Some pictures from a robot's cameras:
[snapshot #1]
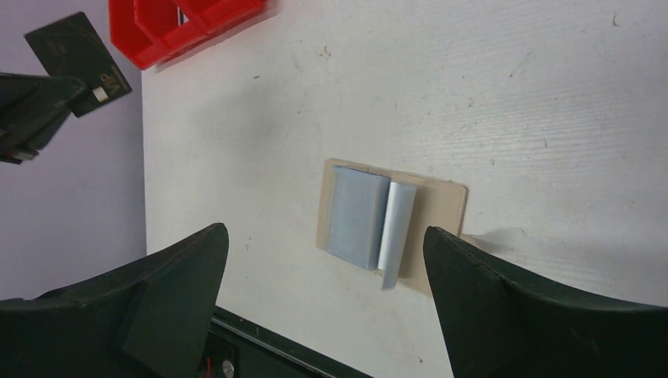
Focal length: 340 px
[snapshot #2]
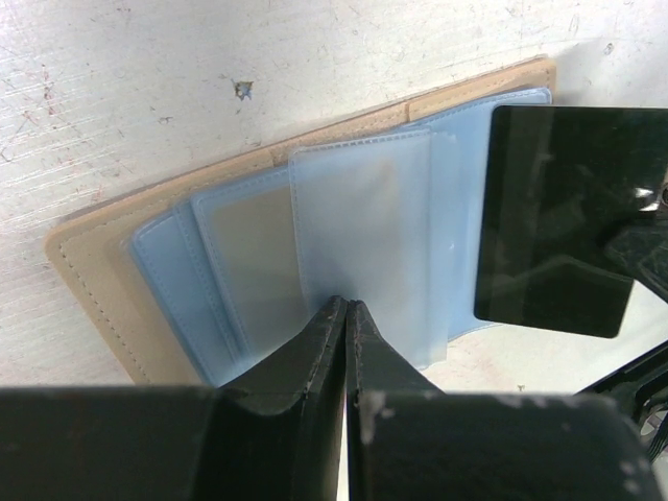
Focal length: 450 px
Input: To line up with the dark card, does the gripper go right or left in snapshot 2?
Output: right
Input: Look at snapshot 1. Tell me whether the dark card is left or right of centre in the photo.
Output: left
